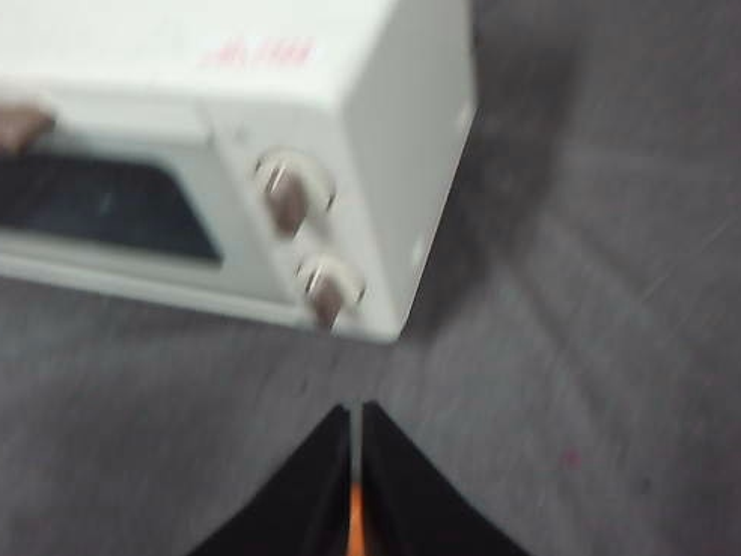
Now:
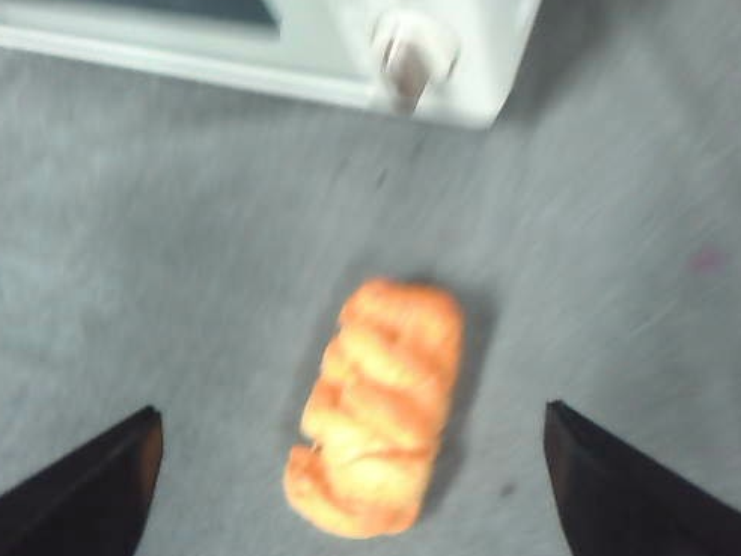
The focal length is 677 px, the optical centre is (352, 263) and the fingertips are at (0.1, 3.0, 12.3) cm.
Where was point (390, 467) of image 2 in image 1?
out of view
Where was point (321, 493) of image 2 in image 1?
out of view
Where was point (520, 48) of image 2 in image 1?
[415, 282]
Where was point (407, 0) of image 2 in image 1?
[324, 248]
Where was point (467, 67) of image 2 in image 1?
[372, 295]
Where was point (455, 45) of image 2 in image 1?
[363, 280]
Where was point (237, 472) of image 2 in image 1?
out of view
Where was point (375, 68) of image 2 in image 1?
[299, 295]
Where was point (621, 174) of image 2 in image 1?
[501, 384]
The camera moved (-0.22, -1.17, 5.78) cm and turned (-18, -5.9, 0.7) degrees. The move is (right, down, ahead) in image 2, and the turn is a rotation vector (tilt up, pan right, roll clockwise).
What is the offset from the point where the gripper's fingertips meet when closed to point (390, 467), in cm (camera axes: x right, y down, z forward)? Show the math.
In image 1: out of view, so can't triangulate
Estimated depth ≈ 26.8 cm
Right of the camera = (x − centre x) × depth / focal length = (390 − 352) × 26.8 / 677 = 1.5 cm
Down from the camera = (y − centre y) × depth / focal length = (467 − 263) × 26.8 / 677 = 8.1 cm
From the fingertips = (right, down, depth) − fingertips = (1.5, 8.1, 26.8) − (0.1, 3.0, 12.3) = (1.4, 5.1, 14.5) cm
Between the fingers? no
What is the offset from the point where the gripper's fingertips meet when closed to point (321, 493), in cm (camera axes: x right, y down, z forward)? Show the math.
In image 1: out of view, so can't triangulate
Estimated depth ≈ 26.8 cm
Right of the camera = (x − centre x) × depth / focal length = (321 − 352) × 26.8 / 677 = -1.2 cm
Down from the camera = (y − centre y) × depth / focal length = (493 − 263) × 26.8 / 677 = 9.1 cm
From the fingertips = (right, down, depth) − fingertips = (-1.2, 9.1, 26.8) − (0.1, 3.0, 12.3) = (-1.3, 6.1, 14.5) cm
Between the fingers? no
